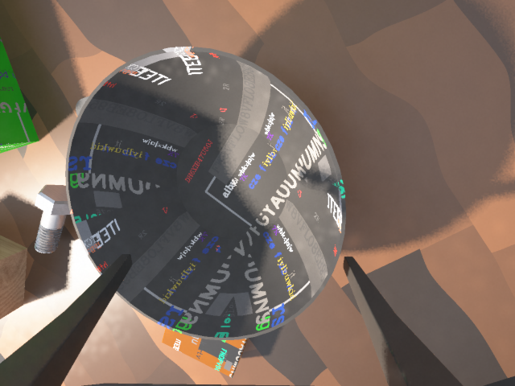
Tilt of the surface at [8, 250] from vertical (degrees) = 0
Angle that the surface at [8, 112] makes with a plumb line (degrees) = 0
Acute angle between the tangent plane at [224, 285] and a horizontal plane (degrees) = 57
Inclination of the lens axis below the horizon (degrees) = 69
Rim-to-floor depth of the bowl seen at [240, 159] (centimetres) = 5.7
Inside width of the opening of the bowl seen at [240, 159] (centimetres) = 14.3
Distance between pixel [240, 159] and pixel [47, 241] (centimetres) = 16.9
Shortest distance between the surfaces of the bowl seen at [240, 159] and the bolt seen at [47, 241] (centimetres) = 6.2
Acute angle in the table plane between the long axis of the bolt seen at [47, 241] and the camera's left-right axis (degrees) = 63
